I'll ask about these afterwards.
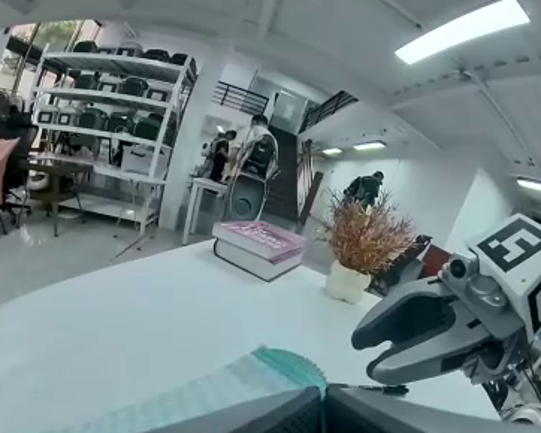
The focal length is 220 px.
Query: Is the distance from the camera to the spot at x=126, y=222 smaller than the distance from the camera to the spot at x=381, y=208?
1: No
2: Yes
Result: 1
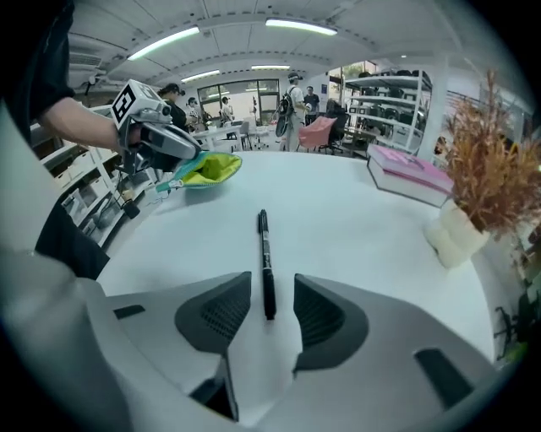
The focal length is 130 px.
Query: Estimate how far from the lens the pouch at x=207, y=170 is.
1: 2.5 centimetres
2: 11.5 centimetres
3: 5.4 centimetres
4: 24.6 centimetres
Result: 4
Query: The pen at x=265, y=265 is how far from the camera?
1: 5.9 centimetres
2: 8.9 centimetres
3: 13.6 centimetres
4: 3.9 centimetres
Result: 3
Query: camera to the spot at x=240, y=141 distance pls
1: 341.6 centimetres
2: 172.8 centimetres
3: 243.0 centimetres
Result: 2
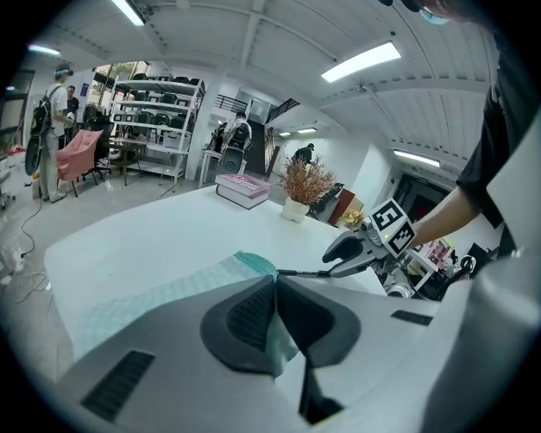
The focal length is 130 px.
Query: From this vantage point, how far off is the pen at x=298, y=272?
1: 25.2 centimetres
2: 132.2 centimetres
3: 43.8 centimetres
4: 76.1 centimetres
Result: 1
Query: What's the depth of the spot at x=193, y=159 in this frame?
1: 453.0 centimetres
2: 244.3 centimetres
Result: 2
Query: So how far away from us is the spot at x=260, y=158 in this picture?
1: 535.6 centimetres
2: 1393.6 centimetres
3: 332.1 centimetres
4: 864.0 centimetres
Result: 1
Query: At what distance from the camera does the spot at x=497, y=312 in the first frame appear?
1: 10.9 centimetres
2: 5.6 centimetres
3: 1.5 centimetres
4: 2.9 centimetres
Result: 1
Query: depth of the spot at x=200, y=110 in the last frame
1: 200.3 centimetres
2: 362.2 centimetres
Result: 1
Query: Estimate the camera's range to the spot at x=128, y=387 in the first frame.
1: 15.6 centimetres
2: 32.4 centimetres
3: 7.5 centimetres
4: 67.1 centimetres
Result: 1
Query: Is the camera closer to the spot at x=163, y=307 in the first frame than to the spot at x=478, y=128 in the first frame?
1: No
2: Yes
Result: 2
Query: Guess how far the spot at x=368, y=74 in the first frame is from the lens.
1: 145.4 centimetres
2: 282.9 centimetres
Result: 2
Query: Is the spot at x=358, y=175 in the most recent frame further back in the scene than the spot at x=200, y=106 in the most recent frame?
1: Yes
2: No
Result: 1
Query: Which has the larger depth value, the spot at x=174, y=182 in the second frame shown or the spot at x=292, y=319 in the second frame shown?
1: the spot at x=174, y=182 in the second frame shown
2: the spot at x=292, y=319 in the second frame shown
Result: 1
